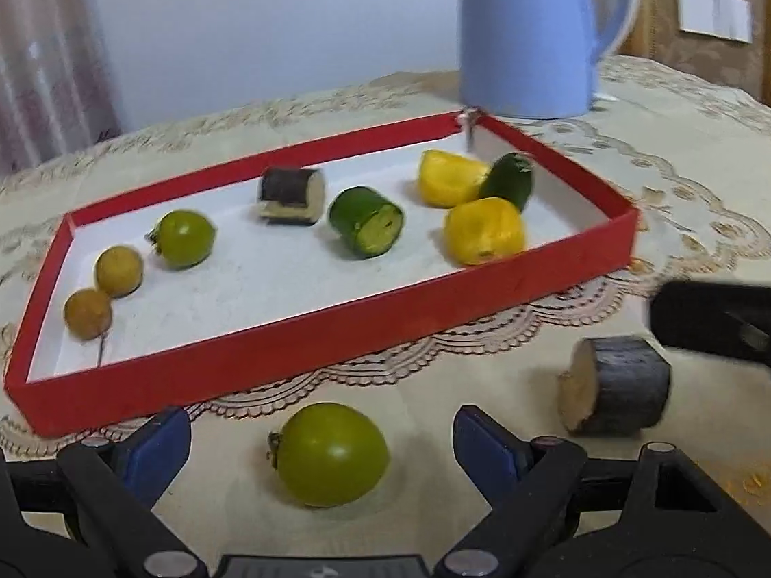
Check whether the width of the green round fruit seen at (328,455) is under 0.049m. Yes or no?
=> Yes
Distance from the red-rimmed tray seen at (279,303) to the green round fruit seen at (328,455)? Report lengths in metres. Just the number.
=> 0.121
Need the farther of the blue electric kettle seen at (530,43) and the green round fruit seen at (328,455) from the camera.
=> blue electric kettle
